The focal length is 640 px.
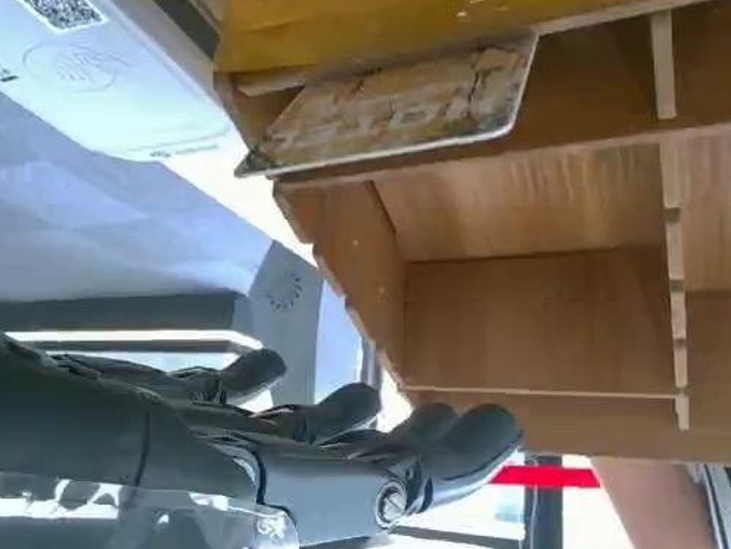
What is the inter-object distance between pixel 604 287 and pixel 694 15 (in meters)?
0.103

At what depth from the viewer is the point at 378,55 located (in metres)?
0.137

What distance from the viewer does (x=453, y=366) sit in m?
0.235

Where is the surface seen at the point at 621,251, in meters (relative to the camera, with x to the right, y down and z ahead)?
(0.089, -0.008, 0.224)

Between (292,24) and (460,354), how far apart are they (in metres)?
0.134

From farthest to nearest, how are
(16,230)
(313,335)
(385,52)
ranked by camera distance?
(16,230), (313,335), (385,52)

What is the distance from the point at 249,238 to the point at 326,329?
1380 millimetres

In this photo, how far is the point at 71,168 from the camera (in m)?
2.198

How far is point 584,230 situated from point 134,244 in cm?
291.2

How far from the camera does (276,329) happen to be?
1.440m

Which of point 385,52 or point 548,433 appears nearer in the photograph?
point 385,52

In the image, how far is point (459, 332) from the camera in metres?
0.239

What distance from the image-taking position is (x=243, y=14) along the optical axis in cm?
15.8

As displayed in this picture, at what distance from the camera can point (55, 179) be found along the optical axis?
2300mm

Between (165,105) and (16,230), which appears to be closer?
(165,105)

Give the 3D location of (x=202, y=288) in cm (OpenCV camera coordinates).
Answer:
(-90.9, 7.6, 354.5)

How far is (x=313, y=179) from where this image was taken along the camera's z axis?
0.171 meters
